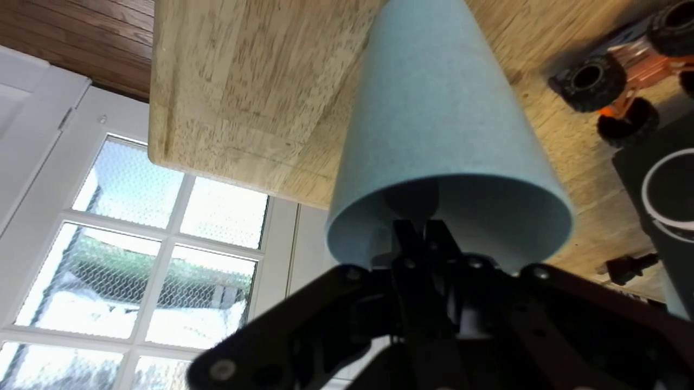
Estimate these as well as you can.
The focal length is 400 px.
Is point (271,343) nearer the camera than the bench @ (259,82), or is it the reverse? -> Pretty sure it's point (271,343).
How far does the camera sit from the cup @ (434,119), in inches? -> I'd say 5.0 inches.
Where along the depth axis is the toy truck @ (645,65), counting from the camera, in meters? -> About 0.201 meters from the camera.
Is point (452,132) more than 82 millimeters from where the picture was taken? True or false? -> true
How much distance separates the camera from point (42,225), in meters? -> That's 1.226 meters.
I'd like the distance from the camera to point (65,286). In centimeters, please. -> Approximately 118.3 centimeters.
